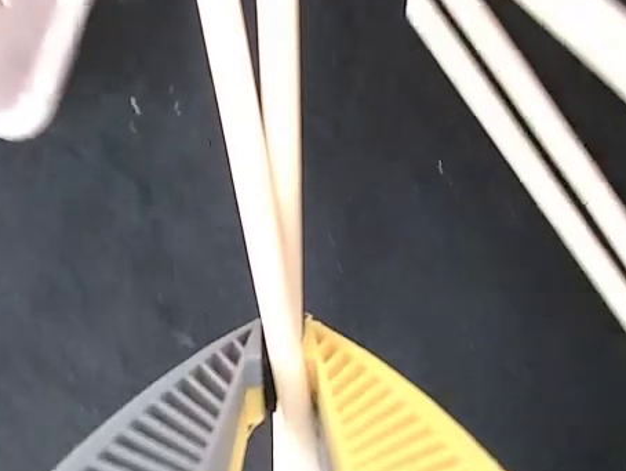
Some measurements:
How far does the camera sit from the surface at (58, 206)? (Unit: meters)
It's roughly 0.211 meters from the lens.
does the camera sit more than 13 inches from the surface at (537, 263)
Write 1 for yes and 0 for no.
0
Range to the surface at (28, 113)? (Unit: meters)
Estimated at 0.205 meters.
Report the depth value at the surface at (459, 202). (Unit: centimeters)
It's about 17.0 centimeters away.
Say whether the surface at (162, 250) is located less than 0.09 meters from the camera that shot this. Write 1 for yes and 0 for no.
0
